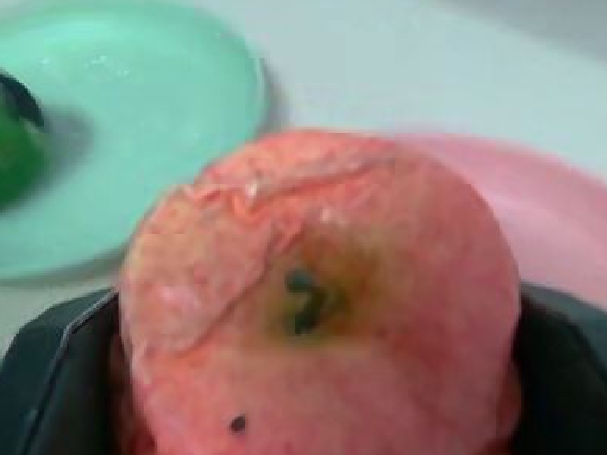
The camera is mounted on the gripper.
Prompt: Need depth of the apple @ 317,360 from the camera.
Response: About 72mm

